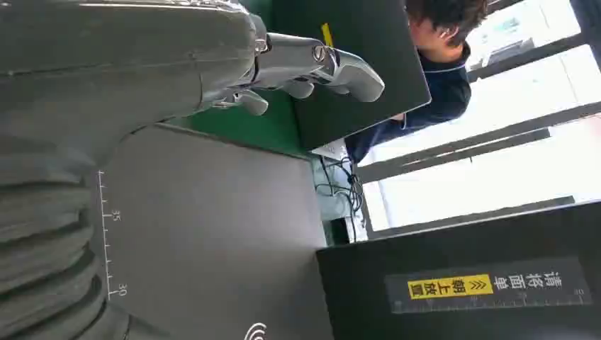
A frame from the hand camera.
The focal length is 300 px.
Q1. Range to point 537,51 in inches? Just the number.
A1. 121.1

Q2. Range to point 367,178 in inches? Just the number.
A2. 145.0

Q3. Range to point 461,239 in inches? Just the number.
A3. 15.3

